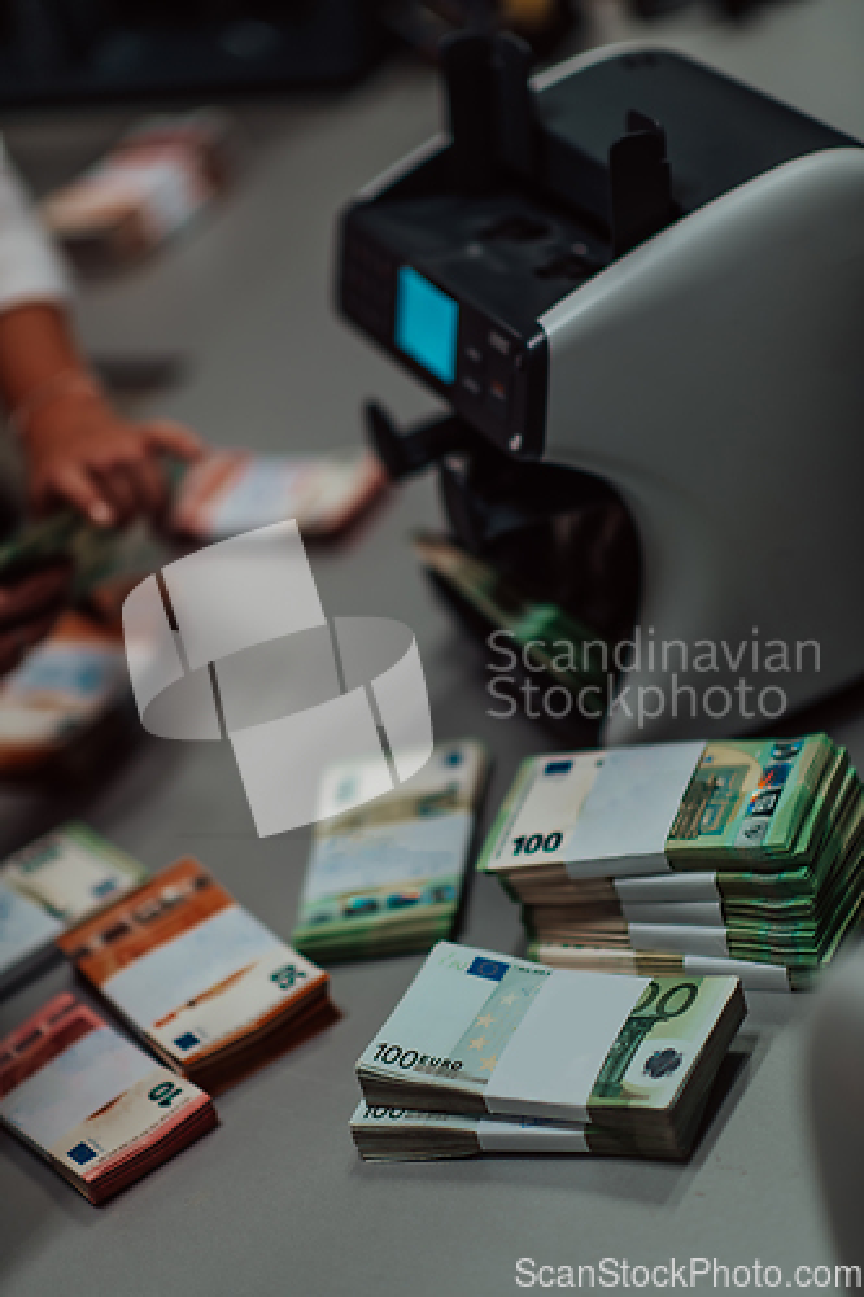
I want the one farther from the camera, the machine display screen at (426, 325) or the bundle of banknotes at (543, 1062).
machine display screen

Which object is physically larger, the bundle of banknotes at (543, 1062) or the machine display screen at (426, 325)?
bundle of banknotes

